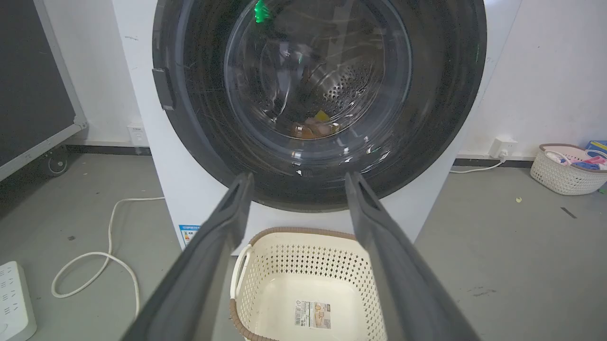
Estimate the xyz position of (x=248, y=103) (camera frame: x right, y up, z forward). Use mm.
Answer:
(-100, 116, 431)

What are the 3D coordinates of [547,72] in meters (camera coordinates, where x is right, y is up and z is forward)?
(1.019, 0.390, 0.904)

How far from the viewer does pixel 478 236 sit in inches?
30.05

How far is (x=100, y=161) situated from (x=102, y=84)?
1.140 feet

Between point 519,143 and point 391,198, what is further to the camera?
point 519,143

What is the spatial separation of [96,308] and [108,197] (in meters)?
0.451

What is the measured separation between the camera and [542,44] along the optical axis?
0.846m

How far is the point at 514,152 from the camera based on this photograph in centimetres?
111.1

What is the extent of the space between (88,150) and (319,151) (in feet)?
3.931

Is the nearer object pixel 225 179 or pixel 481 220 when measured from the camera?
pixel 225 179

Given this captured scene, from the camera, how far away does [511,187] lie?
3.315 feet

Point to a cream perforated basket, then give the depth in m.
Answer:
[304,237], 0.554 m

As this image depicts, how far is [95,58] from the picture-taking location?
2.792 ft

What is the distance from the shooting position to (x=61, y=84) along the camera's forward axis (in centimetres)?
84.9

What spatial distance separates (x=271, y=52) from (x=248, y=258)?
0.408 m

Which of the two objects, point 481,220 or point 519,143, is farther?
point 519,143

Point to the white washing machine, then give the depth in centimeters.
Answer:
[189, 189], 49.2 centimeters

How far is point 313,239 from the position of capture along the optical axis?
0.557 m

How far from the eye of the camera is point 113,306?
1.694 feet
